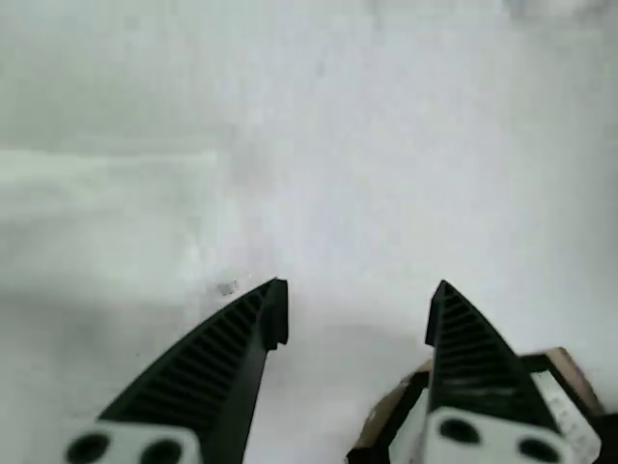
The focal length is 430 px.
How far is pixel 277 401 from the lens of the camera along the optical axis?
23.3 centimetres

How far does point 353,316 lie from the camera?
21.2 centimetres

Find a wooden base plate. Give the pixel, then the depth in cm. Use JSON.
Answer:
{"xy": [401, 407], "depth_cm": 23.3}

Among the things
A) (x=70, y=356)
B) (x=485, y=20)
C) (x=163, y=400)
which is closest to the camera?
(x=163, y=400)

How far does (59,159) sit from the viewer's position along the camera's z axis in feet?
0.585

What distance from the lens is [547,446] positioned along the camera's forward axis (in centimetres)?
7.2

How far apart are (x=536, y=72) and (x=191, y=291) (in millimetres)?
168

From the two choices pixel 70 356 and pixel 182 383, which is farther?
pixel 70 356

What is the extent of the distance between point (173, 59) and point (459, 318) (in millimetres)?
135

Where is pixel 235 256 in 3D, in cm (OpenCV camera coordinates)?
(-3.3, 1.1, 19.8)

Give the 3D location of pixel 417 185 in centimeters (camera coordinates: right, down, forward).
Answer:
(4.6, -2.0, 18.5)

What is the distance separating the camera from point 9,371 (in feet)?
0.685

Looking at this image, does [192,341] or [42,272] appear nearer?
[192,341]

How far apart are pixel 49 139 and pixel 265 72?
9.1cm

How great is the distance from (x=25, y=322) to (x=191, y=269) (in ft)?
0.262

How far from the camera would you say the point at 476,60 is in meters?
0.165

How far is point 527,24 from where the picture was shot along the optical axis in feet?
0.525

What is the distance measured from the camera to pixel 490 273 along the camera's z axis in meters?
0.203
